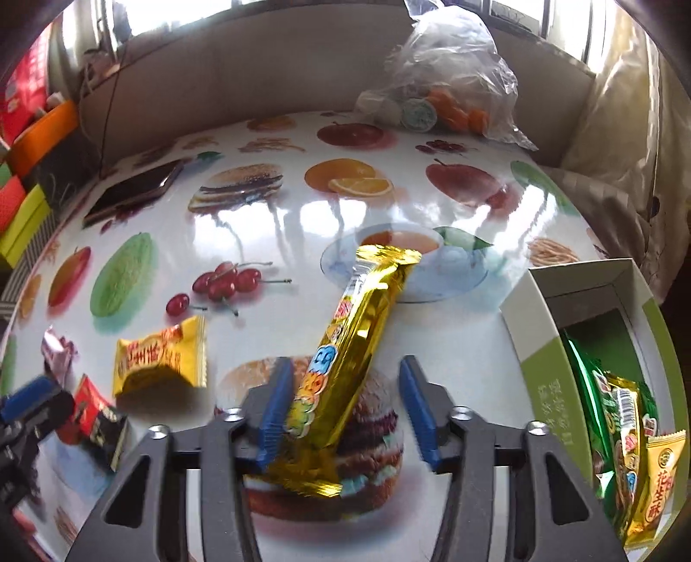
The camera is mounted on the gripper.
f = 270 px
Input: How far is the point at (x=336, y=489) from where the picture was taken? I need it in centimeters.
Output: 8.7 cm
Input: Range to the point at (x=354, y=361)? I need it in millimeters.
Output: 104 mm
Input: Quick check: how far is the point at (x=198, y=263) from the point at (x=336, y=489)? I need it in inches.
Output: 6.4 in
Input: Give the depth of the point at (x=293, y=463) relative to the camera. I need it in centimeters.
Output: 8.6 cm
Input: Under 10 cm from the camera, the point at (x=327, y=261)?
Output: no
